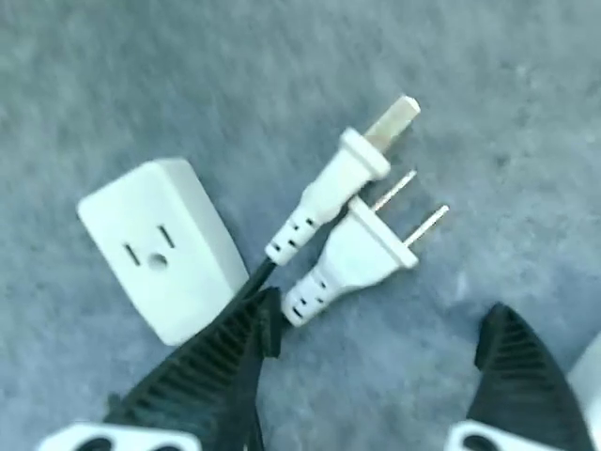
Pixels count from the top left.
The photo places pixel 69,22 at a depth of 14cm.
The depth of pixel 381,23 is 12cm.
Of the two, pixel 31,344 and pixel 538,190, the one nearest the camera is pixel 538,190.
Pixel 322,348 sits 13cm from the camera.
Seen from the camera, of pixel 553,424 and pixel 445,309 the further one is pixel 445,309.
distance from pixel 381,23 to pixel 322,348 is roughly 10cm
